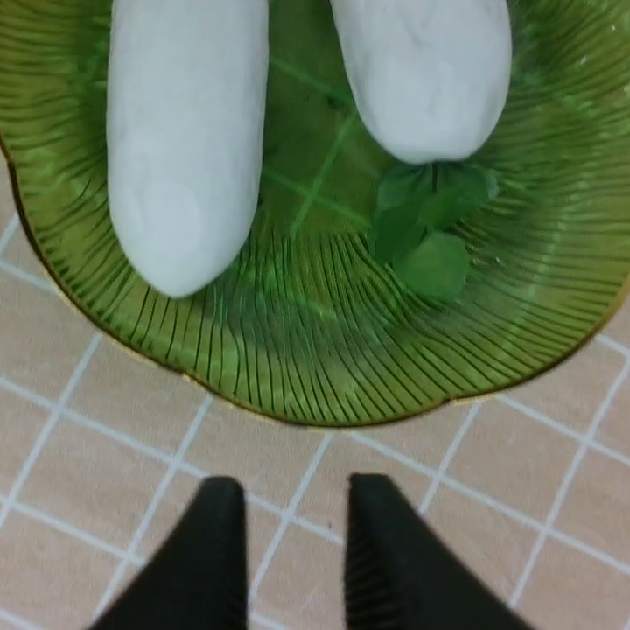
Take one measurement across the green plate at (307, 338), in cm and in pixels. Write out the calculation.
Physical span ≈ 14.4 cm
Edge pixels: (342, 62), (342, 426)
Span in the image = 426 − 62 = 364 px
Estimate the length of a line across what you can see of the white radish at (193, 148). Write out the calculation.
Physical span ≈ 5.2 cm
Edge pixels: (108, 146), (262, 150)
Span in the image = √((262 − 108)² + (150 − 146)²) = 154 px
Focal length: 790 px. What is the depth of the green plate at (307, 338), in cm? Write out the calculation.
Depth = focal length × physical span / span in the image = 790 × 14.4 / 364 = 31.3 cm
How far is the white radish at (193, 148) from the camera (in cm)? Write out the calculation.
Depth = focal length × physical span / span in the image = 790 × 5.2 / 154 = 26.7 cm
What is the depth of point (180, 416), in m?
0.308
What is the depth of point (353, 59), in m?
0.281
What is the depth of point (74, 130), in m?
0.294
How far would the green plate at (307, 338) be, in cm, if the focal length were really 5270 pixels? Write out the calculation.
Depth = focal length × physical span / span in the image = 5270 × 14.4 / 364 = 208.5 cm
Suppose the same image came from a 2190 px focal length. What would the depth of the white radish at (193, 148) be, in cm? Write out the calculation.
Depth = focal length × physical span / span in the image = 2190 × 5.2 / 154 = 73.9 cm
